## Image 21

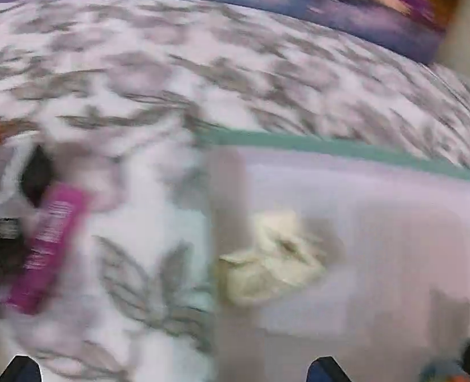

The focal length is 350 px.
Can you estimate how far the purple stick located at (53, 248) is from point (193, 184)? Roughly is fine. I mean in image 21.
10 centimetres.
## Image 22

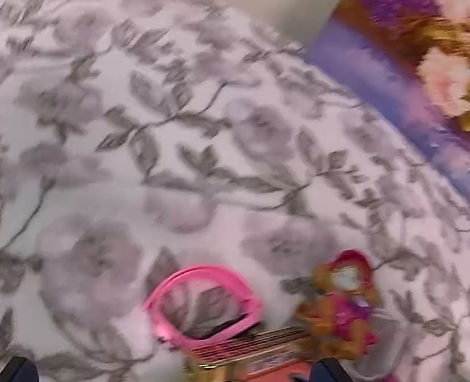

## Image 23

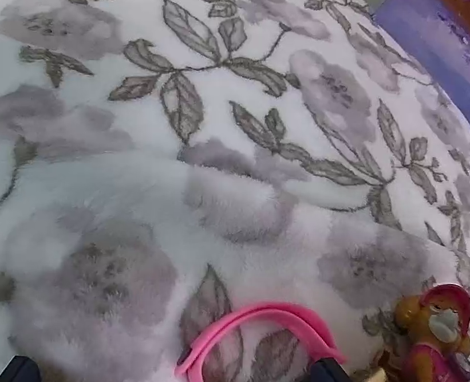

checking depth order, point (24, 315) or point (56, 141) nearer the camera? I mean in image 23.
Point (24, 315).
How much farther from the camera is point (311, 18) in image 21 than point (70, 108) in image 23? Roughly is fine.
25 centimetres.
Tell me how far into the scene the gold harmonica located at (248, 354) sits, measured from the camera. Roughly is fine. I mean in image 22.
17 centimetres.
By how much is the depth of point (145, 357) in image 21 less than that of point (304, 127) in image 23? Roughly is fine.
3 centimetres.
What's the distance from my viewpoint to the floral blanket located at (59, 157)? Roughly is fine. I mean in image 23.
12 centimetres.
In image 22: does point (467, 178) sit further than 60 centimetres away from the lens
No.
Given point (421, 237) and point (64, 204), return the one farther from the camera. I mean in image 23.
Point (421, 237).
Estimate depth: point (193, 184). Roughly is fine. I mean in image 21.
23 centimetres.
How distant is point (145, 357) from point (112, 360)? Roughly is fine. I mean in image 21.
2 centimetres.
